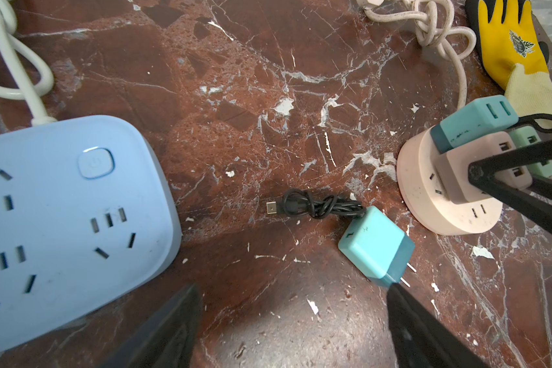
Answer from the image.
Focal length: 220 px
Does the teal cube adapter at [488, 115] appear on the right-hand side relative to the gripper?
Yes
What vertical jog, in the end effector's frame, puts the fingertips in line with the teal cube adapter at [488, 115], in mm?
50 mm up
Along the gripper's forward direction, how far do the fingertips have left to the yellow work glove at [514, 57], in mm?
266 mm
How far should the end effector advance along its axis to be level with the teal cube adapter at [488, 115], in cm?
10.3 cm
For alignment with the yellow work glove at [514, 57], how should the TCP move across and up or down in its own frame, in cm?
30.0 cm to the right and 8.5 cm up
